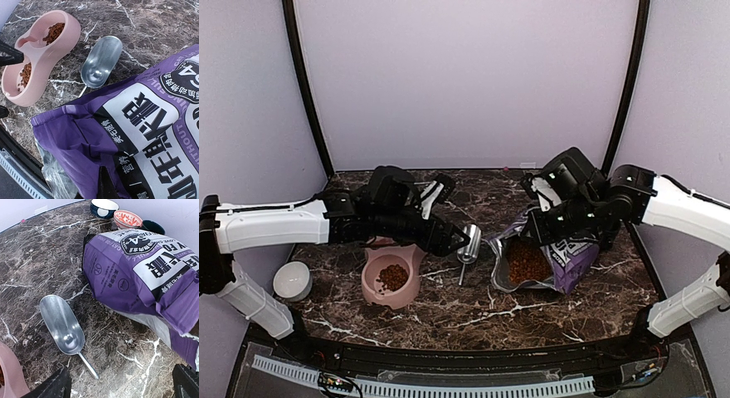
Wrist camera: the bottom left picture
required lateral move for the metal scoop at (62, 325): left
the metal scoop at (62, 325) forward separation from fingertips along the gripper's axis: 13 centimeters
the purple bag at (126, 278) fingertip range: 14 centimeters
